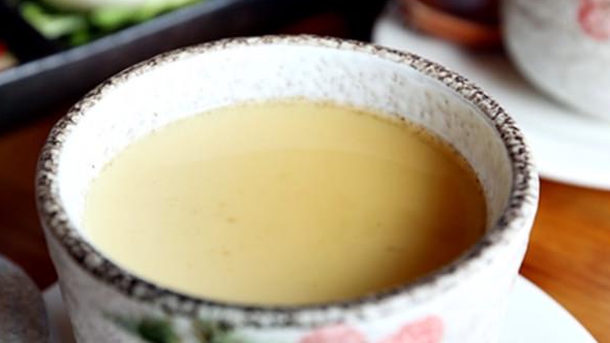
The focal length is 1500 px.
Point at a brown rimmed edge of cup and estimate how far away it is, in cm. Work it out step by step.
Pixel: (313, 311)
Endpoints: (40, 216), (537, 187)
Span in pixels = √((537 - 40)² + (216 - 187)²) = 498 px
Real span ≈ 7.9 cm
Distance from the camera = focal length × real span / span in pixels = 1500 × 7.9 / 498 = 23.8 cm
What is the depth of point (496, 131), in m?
0.26
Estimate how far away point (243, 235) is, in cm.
26.3
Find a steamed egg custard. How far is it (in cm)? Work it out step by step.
Pixel: (284, 204)
Endpoints: (86, 207), (483, 200)
Span in pixels = √((483 - 86)² + (207 - 200)²) = 397 px
Real span ≈ 7.1 cm
Distance from the camera = focal length × real span / span in pixels = 1500 × 7.1 / 397 = 26.8 cm
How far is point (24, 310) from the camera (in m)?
0.28
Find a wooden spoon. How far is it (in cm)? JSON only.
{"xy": [451, 8], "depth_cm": 39.7}
